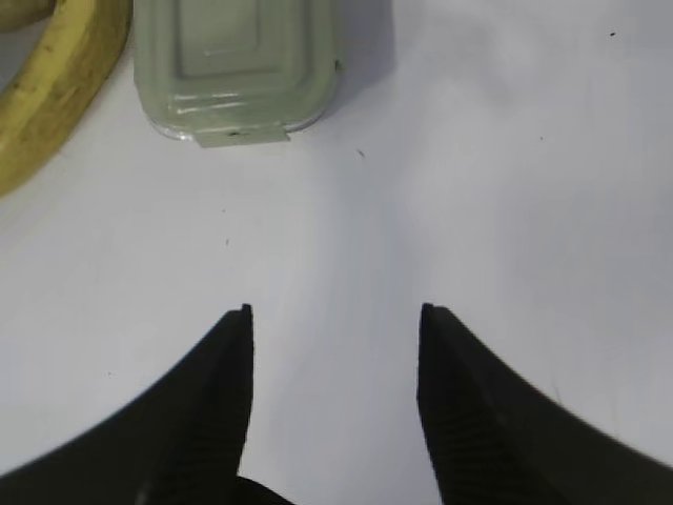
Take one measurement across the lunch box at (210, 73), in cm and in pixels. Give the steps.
True size ≈ 10.3 cm
Edges: (134, 73), (339, 73)
Apparent size = 339 - 134 = 205 px
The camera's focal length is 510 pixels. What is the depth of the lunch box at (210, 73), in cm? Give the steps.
Depth = focal length * true size / apparent size = 510 * 10.3 / 205 = 25.6 cm
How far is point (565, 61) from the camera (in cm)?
29.4
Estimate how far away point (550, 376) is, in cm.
28.2
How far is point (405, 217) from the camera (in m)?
0.297
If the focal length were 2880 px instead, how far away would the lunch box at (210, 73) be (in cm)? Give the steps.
Depth = focal length * true size / apparent size = 2880 * 10.3 / 205 = 144.7 cm
